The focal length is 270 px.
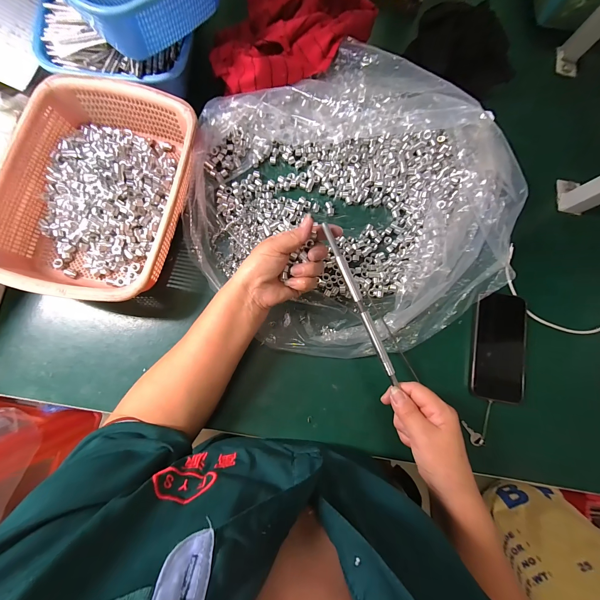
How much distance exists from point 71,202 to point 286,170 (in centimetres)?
30.9

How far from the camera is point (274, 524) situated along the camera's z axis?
0.175 meters

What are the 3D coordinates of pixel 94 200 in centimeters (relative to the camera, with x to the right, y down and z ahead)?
(-27.3, -13.3, 36.3)

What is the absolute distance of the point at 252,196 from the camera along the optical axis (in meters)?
0.431

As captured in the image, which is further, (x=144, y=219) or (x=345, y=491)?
(x=144, y=219)

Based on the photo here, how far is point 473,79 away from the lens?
0.468 m

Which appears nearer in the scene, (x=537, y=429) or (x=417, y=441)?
(x=417, y=441)

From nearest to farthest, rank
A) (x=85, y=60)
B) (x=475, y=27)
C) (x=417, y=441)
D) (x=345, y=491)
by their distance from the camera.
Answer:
(x=345, y=491), (x=417, y=441), (x=85, y=60), (x=475, y=27)

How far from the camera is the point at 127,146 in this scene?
1.357ft

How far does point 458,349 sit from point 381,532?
299mm

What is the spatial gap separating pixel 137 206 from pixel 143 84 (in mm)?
165

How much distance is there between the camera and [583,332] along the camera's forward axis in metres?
0.422

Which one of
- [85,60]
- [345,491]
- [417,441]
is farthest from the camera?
[85,60]

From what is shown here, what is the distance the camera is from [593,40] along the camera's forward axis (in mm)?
469

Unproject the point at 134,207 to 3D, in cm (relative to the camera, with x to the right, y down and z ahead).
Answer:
(-22.8, -12.7, 37.8)

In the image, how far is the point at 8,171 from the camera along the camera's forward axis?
34.0cm

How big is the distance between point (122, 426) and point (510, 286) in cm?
56.0

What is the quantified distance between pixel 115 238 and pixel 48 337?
163 millimetres

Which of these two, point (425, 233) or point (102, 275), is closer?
point (102, 275)

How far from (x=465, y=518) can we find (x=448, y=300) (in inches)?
10.43

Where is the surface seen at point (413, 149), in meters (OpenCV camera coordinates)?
(0.178, -0.236, 0.429)

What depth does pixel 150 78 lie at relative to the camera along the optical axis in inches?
15.09

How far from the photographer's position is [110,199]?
1.200 feet
